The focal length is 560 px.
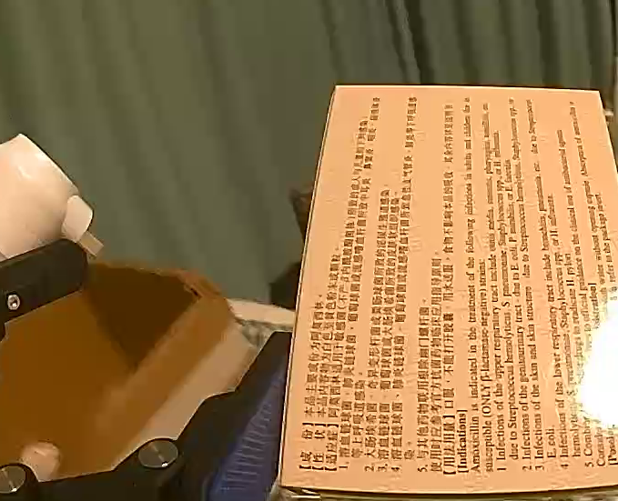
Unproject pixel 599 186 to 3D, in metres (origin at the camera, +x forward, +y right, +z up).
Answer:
(0.113, 0.065, 0.014)

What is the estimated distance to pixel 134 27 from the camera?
44.82 inches

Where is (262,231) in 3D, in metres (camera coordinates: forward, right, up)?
(1.597, -0.133, 0.052)

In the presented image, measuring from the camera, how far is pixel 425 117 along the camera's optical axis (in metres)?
0.13

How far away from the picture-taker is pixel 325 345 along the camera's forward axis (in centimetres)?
10.9

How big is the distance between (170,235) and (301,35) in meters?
0.78

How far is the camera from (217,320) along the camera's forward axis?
1.369 feet

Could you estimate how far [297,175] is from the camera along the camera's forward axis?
5.726 ft

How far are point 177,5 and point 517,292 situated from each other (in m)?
1.32

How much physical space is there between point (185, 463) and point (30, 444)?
513 millimetres

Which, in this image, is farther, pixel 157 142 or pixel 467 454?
pixel 157 142

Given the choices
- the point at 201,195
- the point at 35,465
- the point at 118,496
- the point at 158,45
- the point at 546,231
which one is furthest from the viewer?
the point at 201,195

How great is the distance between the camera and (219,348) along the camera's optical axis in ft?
1.37

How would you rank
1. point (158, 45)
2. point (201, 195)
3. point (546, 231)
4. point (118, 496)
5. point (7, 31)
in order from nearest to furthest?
1. point (118, 496)
2. point (546, 231)
3. point (7, 31)
4. point (158, 45)
5. point (201, 195)

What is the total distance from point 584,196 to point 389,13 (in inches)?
80.23

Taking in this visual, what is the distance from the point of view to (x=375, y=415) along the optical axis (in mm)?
101

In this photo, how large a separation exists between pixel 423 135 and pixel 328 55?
1751mm

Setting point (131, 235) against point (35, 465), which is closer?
point (35, 465)

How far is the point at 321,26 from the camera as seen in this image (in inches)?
67.70

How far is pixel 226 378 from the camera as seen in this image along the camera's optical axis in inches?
16.60

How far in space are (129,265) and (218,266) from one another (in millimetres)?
935

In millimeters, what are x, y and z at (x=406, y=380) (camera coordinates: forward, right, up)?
(102, 17, -24)
